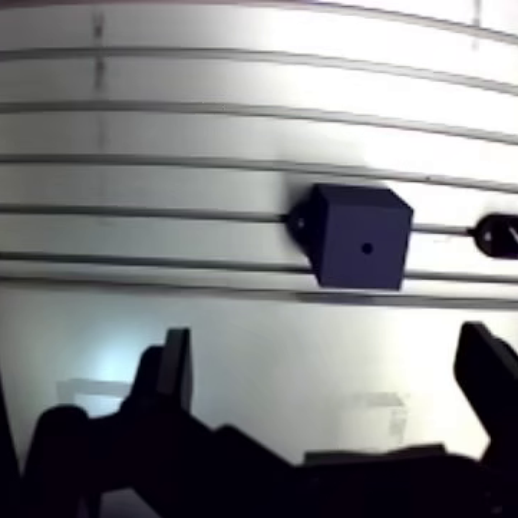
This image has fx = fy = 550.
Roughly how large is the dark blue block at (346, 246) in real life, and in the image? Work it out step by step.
True size: about 9.2 cm
Endpoints: (344, 287), (350, 185)
Size in the image = sqrt((350 - 344)^2 + (287 - 185)^2) = 102 px
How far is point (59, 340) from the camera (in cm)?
55.2
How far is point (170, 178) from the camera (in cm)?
49.9
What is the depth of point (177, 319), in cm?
54.4
